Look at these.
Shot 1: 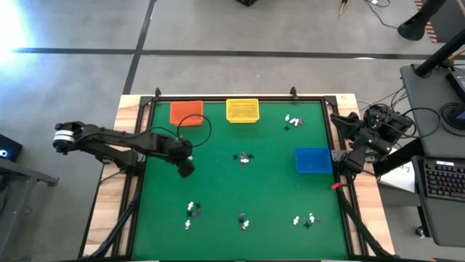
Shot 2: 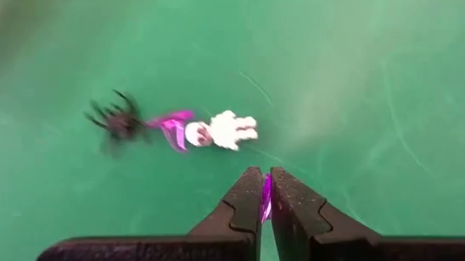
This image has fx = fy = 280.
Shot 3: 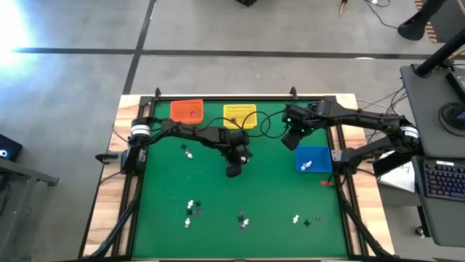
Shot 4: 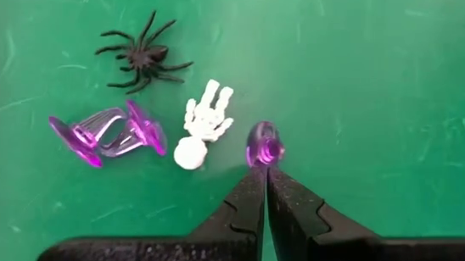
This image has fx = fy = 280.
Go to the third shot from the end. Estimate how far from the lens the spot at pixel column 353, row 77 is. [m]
0.155 m.
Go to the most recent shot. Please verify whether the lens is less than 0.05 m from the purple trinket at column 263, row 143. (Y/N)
N.
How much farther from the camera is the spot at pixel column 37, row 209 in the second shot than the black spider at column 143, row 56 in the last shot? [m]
0.045 m.
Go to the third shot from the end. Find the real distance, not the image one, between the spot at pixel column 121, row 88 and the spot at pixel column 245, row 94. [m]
0.069 m.
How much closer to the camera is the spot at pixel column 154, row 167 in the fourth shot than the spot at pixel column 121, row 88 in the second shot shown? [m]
0.045 m.
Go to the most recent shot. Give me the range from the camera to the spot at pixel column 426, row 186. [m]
0.135 m.
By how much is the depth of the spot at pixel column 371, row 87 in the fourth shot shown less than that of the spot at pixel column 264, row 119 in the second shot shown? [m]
0.023 m.
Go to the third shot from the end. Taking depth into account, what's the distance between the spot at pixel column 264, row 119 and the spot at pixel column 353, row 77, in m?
0.056 m.
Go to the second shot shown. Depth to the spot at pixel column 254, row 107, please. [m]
0.155 m.
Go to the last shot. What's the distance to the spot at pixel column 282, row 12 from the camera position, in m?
0.124 m.
